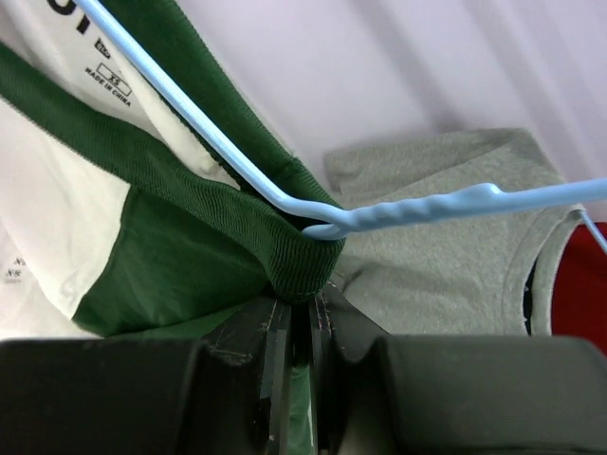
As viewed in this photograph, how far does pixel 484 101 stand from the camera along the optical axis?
1.493 ft

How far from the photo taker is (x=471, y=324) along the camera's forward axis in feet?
1.256

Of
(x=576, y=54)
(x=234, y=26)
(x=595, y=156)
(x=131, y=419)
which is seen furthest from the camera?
(x=234, y=26)

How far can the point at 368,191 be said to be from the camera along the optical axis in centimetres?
52.4

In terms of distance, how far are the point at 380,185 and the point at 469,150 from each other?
12.3 cm

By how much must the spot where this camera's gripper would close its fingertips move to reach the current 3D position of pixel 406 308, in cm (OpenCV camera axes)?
(13.1, 8.1, 31.0)

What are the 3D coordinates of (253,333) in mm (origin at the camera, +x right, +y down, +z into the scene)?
(-10, 24, 83)

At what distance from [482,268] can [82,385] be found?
1.353 feet

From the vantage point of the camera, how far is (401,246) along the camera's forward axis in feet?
1.522

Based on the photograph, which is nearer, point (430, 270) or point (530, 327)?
point (530, 327)

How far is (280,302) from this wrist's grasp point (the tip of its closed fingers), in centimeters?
4.1

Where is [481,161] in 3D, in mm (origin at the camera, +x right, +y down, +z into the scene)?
(200, -71, 411)

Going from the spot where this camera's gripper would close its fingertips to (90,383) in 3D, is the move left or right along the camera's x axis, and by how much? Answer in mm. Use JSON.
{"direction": "left", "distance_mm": 18}

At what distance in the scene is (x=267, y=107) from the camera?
0.645 metres

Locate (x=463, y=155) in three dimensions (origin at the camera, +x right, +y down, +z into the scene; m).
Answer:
(0.193, -0.083, 0.441)

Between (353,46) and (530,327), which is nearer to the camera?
(530,327)

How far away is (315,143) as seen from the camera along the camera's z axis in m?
0.645

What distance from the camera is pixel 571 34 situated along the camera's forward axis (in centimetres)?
36.7

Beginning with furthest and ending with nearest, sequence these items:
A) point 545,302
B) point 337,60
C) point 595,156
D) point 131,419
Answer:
point 337,60 > point 595,156 > point 545,302 > point 131,419

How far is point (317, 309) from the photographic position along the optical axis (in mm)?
102

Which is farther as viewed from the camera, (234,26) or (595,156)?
(234,26)

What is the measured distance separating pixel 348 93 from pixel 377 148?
0.090 m

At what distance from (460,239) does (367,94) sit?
0.248m

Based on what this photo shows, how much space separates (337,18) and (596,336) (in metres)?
0.487

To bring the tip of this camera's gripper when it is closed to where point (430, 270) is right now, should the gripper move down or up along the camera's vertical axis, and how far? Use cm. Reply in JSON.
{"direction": "down", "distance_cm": 3.0}

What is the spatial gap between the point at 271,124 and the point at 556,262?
0.483m

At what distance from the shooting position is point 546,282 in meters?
0.348
